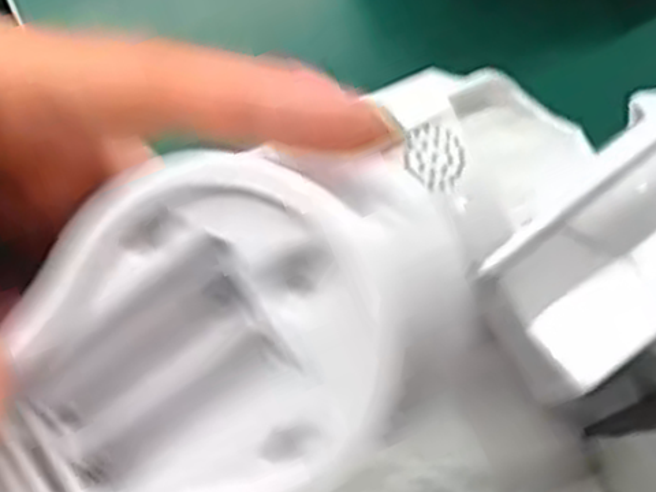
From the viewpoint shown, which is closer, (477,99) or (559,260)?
(559,260)

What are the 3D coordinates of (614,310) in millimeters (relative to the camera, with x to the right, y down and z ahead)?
(82, 18, 304)

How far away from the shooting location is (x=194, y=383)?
0.662 ft

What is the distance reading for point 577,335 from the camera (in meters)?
0.305

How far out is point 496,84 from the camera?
37.1cm

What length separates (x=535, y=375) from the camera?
0.312 m

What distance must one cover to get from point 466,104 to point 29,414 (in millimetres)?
216

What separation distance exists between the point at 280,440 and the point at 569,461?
7.25 inches

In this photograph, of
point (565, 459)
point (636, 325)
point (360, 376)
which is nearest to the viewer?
point (360, 376)

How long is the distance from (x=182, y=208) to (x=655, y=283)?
16.9cm

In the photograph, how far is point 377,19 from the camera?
1.375ft

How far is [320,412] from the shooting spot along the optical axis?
182mm

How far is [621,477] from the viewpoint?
1.133 ft

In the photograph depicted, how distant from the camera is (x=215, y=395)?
0.199 metres

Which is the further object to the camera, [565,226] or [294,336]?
[565,226]

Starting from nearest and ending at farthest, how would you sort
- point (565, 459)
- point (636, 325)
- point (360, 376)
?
point (360, 376) < point (636, 325) < point (565, 459)

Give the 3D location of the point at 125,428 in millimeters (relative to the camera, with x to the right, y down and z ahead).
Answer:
(-40, 36, 206)

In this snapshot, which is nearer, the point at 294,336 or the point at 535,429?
the point at 294,336

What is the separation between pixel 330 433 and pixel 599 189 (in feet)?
0.498

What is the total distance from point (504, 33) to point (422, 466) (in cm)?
17.2

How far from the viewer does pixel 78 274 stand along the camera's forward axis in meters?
0.193

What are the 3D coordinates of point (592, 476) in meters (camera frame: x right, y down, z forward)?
(0.085, 0.074, 0.345)
